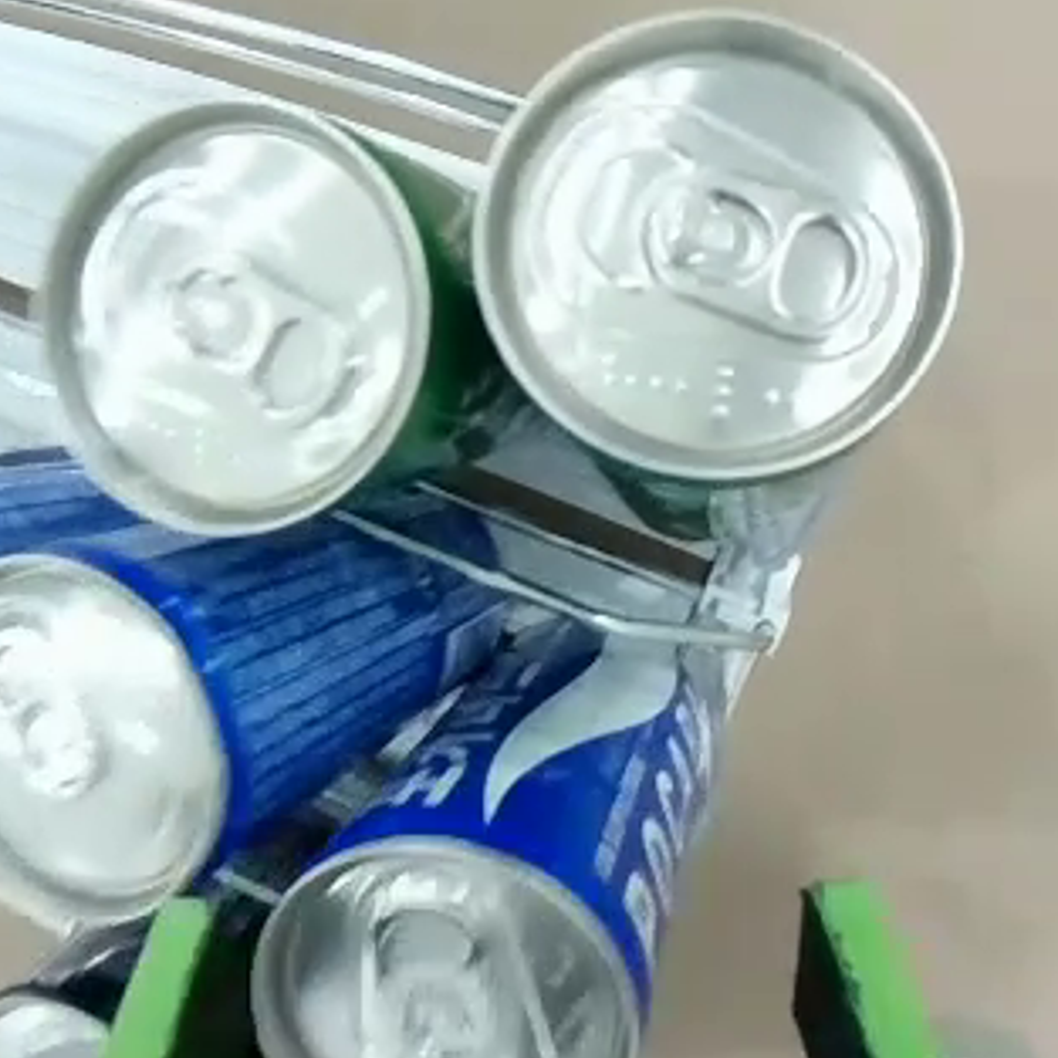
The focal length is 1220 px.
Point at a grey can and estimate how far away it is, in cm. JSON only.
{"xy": [714, 224], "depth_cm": 12.4}
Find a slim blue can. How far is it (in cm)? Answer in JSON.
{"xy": [454, 975], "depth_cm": 14.8}
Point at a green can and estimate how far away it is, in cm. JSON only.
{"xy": [258, 316], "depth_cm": 13.9}
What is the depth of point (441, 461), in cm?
16.6
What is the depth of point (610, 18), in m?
0.259
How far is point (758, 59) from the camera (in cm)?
12.4
